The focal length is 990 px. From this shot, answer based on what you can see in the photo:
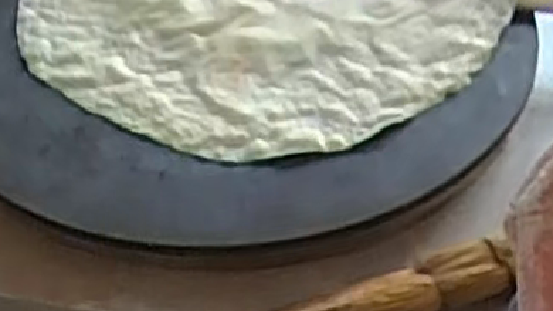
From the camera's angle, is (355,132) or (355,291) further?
(355,132)

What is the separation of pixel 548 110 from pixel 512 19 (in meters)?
0.082

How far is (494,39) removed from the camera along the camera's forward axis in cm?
82.4

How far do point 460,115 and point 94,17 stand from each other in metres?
0.361

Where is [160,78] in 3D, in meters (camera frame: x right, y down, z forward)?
(-0.097, -0.064, 0.839)

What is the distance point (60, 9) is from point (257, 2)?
20.7cm

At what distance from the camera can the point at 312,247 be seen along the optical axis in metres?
0.713

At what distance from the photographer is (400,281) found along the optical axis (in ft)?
2.205

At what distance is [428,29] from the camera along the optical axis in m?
0.837

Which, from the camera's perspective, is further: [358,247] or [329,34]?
[329,34]

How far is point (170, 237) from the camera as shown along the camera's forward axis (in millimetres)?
703

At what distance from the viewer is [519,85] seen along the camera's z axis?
79.6 centimetres

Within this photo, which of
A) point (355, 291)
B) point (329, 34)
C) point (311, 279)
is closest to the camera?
point (355, 291)

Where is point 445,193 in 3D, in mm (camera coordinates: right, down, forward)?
(126, 28, 739)

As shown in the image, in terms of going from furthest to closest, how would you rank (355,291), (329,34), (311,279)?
(329,34), (311,279), (355,291)

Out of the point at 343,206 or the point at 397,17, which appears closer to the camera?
the point at 343,206

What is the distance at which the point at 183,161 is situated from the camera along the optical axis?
2.517 feet

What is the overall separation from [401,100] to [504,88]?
81 millimetres

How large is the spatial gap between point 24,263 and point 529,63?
1.419ft

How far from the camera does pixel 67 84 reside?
2.872ft

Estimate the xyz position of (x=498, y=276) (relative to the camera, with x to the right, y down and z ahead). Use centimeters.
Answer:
(15.2, 8.3, 68.2)

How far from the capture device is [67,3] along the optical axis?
969 mm

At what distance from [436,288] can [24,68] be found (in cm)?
44.1
